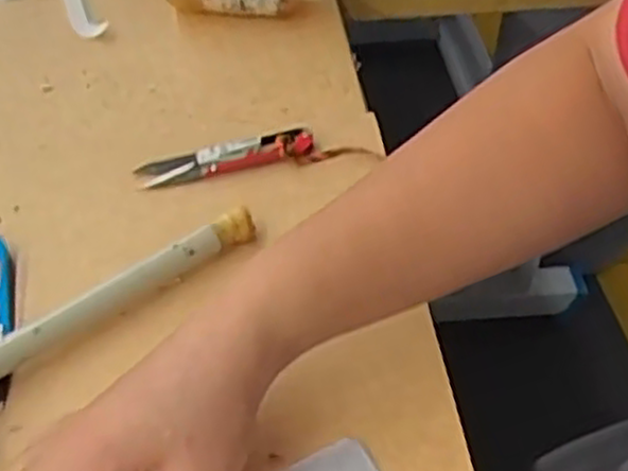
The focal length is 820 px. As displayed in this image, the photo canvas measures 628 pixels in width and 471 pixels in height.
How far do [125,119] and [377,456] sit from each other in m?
0.270

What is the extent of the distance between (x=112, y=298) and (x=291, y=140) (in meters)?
0.146

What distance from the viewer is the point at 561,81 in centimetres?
34.6

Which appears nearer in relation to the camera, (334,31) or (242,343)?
(242,343)

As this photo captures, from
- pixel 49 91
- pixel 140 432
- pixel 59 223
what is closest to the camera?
pixel 140 432

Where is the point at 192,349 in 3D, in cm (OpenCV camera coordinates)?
(-4.6, 4.3, 30.8)

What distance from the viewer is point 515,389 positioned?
1.960ft

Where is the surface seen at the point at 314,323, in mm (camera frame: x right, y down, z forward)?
(0, 35, 324)

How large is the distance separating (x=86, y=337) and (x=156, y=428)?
11.5 centimetres

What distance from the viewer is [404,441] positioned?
35.8 centimetres

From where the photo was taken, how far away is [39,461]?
0.315 m

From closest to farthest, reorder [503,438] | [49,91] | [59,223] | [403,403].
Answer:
[403,403] → [59,223] → [49,91] → [503,438]

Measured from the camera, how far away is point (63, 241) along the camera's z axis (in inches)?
17.50

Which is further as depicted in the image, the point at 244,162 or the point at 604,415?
the point at 604,415

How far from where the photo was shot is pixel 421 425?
0.361 metres

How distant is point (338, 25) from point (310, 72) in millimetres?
54

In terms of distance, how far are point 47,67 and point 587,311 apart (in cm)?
41.9

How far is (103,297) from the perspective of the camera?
0.396 meters

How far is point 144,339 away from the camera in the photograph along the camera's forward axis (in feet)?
1.345

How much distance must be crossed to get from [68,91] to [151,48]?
6.4 centimetres

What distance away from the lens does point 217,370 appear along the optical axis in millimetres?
305

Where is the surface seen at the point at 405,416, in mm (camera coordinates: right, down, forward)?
(41, 80, 364)
